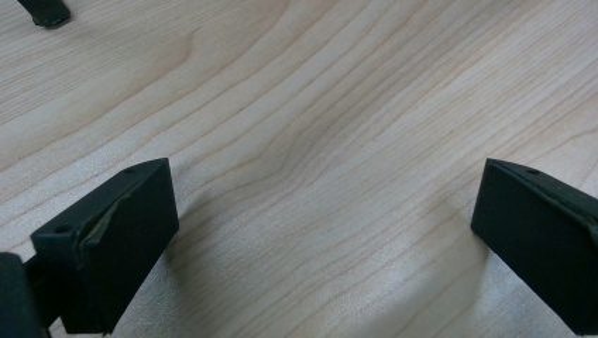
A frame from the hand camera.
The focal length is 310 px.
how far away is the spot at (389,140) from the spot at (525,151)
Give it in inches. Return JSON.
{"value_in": 1.5}
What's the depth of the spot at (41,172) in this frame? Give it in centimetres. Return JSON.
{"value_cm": 7.9}
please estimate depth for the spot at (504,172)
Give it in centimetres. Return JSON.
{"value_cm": 6.1}
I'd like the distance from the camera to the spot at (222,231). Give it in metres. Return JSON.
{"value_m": 0.073}
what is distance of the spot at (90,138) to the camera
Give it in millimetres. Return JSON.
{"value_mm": 83}
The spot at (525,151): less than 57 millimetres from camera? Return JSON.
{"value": false}
